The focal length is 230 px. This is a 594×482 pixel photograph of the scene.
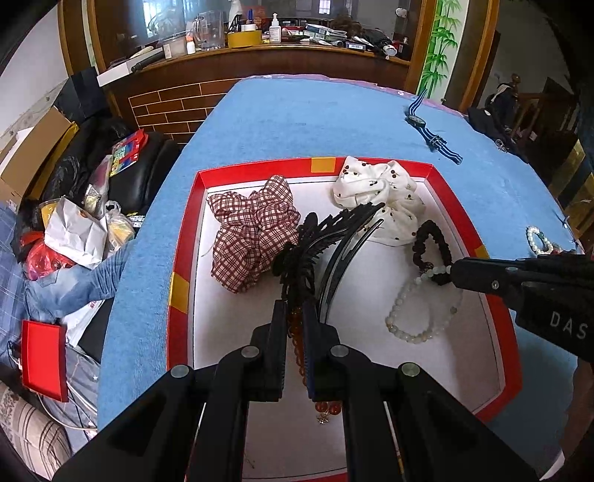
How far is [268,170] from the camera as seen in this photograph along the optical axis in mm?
214

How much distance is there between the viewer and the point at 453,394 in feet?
0.391

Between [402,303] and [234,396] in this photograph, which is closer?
[234,396]

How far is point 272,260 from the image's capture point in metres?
0.155

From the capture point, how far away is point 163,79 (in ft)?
1.798

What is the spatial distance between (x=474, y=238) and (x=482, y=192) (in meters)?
0.162

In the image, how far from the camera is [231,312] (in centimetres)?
15.3

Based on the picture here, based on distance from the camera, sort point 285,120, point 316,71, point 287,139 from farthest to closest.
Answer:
point 316,71 → point 285,120 → point 287,139

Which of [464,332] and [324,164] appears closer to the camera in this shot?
[464,332]

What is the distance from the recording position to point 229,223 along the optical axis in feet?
0.533

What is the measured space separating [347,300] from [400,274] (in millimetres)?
54

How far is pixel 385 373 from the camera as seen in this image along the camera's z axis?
6.9 centimetres

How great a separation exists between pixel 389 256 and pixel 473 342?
114 millimetres

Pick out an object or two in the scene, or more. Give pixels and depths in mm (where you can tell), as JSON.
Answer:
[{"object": "black feather-shaped hair clip", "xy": [316, 238], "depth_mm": 155}, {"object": "red-and-white checked fabric scrunchie", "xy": [249, 238], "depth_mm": 157}, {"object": "pale white-green bead bracelet", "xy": [420, 315]}, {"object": "amber-brown bead bracelet", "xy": [295, 333]}]

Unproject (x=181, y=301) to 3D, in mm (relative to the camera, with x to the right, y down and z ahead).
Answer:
(-78, 37, 141)

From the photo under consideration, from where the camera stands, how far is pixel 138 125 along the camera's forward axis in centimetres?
72.8

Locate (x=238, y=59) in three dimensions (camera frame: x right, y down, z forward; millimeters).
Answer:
(-175, -581, 507)

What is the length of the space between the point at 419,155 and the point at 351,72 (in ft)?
1.608
